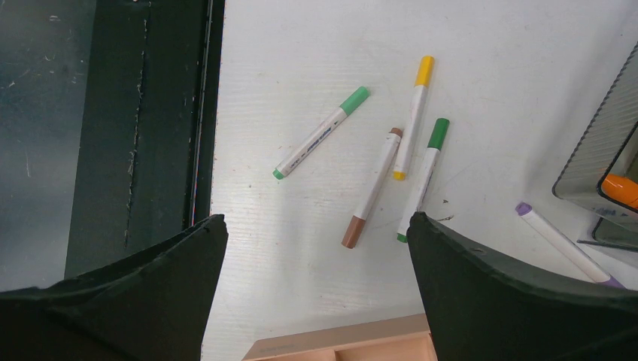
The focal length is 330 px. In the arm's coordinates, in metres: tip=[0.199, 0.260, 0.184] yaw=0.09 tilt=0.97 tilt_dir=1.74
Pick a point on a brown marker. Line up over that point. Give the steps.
Brown marker: pixel (357, 222)
Spot straight below the gripper: (337, 215)
Gap right in the image ≈ 0.020 m
Gap up in the image ≈ -0.006 m
Image right, in the arm's axes = (cos(yaw), sin(yaw)) = (cos(0.09), sin(0.09)) = (0.996, 0.090)
Image up, in the arm's axes = (-sin(yaw), cos(yaw)) = (-0.090, 0.996)
Move = gap right · image right + gap up · image up = 0.020 · (0.996, 0.090) + (-0.006) · (-0.090, 0.996) = (0.020, -0.004) m
Goal = tip + move = (0.199, 0.260) + (0.020, -0.004) = (0.219, 0.256) m
Length of the move = √(0.020² + (-0.004)²) = 0.02040 m
Lined up already (within 0.02 m)? 0.02040 ≥ 0.02, so no
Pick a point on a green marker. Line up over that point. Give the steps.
Green marker: pixel (355, 99)
Spot straight below the gripper: (337, 215)
Gap right in the image ≈ 0.018 m
Gap up in the image ≈ 0.113 m
Image right, in the arm's axes = (cos(yaw), sin(yaw)) = (cos(0.09), sin(0.09)) = (0.996, 0.090)
Image up, in the arm's axes = (-sin(yaw), cos(yaw)) = (-0.090, 0.996)
Move = gap right · image right + gap up · image up = 0.018 · (0.996, 0.090) + 0.113 · (-0.090, 0.996) = (0.008, 0.114) m
Goal = tip + move = (0.199, 0.260) + (0.008, 0.114) = (0.207, 0.374) m
Length of the move = √(0.008² + 0.114²) = 0.114 m
Lined up already (within 0.02 m)? 0.114 ≥ 0.02, so no
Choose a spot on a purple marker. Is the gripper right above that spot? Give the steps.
Purple marker: pixel (563, 244)
Spot straight below the gripper: (337, 215)
Gap right in the image ≈ 0.206 m
Gap up in the image ≈ -0.026 m
Image right, in the arm's axes = (cos(yaw), sin(yaw)) = (cos(0.09), sin(0.09)) = (0.996, 0.090)
Image up, in the arm's axes = (-sin(yaw), cos(yaw)) = (-0.090, 0.996)
Move = gap right · image right + gap up · image up = 0.206 · (0.996, 0.090) + (-0.026) · (-0.090, 0.996) = (0.208, -0.007) m
Goal = tip + move = (0.199, 0.260) + (0.208, -0.007) = (0.407, 0.253) m
Length of the move = √(0.208² + (-0.007)²) = 0.208 m
Lined up (within 0.02 m)? 0.208 ≥ 0.02, so no
